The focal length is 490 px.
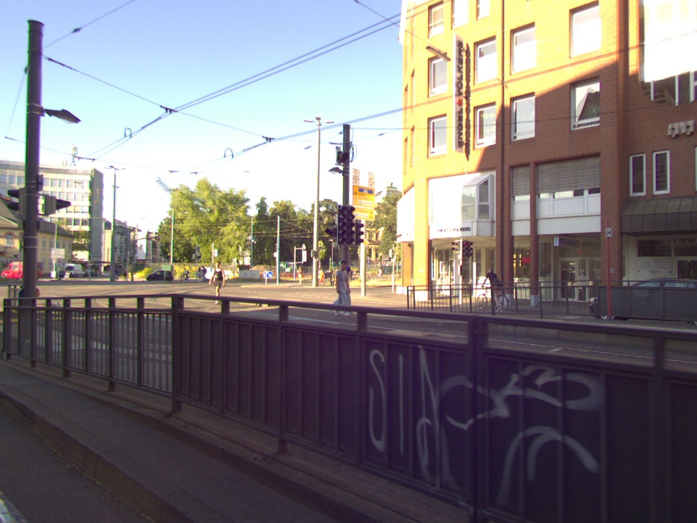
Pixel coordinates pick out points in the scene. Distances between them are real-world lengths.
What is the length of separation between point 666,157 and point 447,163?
9.95m

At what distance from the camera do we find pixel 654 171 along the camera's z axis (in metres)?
19.6

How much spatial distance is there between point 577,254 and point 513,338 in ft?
60.0

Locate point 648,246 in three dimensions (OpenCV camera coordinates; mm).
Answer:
(14216, -690, 22387)

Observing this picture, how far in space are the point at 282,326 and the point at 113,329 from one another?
4.41 metres

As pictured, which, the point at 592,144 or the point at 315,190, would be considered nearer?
the point at 592,144

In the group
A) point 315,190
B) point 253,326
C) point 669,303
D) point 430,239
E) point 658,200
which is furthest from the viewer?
point 315,190

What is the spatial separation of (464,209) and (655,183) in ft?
27.3

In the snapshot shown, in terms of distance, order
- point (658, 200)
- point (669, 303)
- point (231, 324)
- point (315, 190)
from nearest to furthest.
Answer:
point (669, 303)
point (231, 324)
point (658, 200)
point (315, 190)

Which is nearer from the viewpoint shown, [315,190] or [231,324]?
[231,324]

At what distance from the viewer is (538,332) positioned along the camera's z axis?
34.5ft

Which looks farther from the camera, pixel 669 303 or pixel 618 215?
pixel 618 215

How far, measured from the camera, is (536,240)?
73.0ft

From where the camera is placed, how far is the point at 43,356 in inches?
334

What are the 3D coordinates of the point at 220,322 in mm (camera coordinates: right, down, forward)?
(-3853, 1792, 15030)

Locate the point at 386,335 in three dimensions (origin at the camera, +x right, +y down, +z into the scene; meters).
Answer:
(0.93, 1.73, 11.78)

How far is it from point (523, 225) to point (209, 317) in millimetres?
14696

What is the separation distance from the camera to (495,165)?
23.5m

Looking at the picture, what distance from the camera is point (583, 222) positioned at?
2082cm

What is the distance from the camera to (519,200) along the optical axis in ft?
80.5

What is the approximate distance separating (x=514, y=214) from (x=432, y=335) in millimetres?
13496

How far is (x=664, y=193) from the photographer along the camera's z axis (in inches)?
901

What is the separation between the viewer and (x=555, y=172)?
852 inches
